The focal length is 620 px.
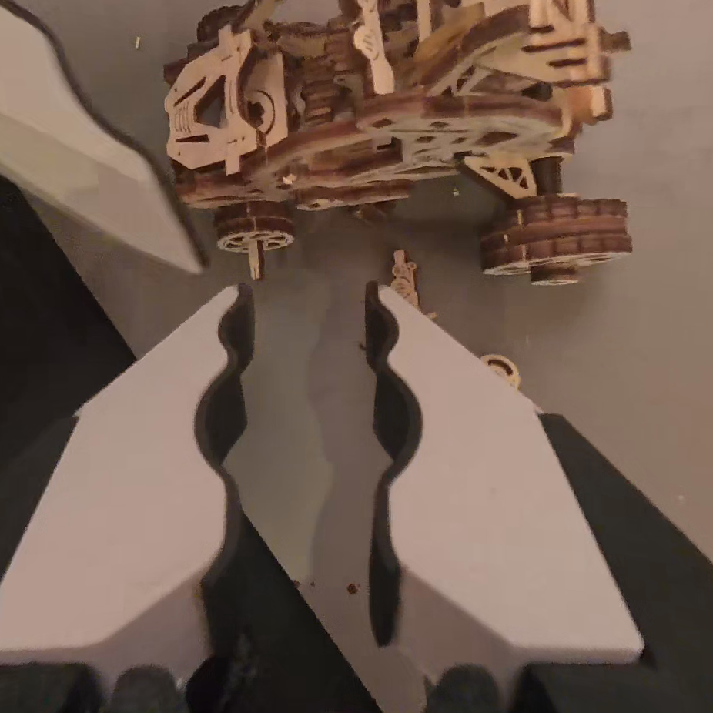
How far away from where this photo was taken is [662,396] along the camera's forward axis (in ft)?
0.513

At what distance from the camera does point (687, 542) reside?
0.254ft

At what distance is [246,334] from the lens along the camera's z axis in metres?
0.123

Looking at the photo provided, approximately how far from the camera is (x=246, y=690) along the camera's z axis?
18.0 centimetres

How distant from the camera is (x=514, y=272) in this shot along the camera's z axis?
0.510 feet

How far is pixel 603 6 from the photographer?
0.161 meters

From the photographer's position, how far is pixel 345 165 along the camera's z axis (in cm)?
14.2

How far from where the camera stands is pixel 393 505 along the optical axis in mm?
79
